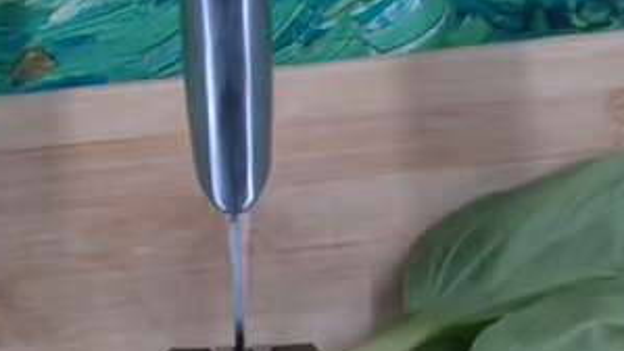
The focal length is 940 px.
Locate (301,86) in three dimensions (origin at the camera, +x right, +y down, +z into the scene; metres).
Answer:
(-0.003, -0.026, 0.277)

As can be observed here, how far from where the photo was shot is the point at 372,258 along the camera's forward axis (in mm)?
277

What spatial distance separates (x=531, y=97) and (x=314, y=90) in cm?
6.4

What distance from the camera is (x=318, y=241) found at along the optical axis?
27.6cm

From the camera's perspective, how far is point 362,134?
280 millimetres

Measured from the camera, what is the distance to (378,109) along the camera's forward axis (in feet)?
0.919

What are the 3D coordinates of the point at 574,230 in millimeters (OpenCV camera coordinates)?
(73, 15, 270)

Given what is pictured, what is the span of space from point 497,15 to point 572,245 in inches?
3.16

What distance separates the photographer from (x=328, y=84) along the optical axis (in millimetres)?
278

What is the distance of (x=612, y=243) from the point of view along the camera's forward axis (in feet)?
0.882

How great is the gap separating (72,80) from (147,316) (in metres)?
0.082

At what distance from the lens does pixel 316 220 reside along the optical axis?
0.276 meters

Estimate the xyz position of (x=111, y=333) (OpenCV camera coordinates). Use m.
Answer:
(-0.056, 0.044, 0.265)

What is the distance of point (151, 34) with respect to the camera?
0.298 metres

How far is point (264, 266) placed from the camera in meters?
0.274

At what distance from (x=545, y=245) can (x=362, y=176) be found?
0.054 m

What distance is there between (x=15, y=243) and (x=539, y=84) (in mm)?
159

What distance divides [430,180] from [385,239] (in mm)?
22
